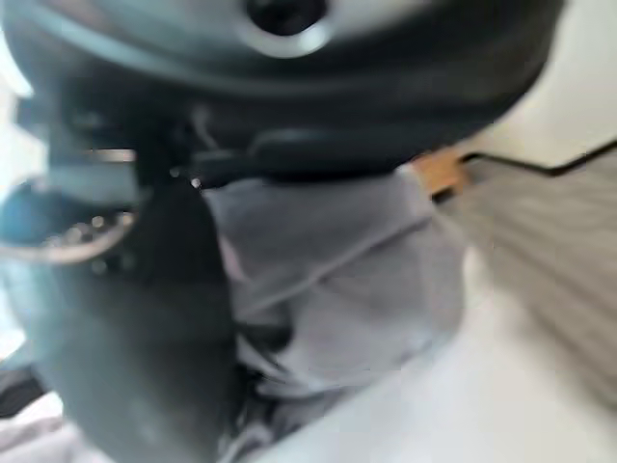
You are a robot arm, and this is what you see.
**I need to know if the surface at x=455, y=345 is closer than 0.14 m to the camera.**
Yes

**the depth at the surface at x=508, y=355?**
About 0.109 m from the camera.

**As seen in the photo, which lies farther from the camera: the surface at x=58, y=359 or the surface at x=543, y=289?**
Looks like the surface at x=543, y=289.

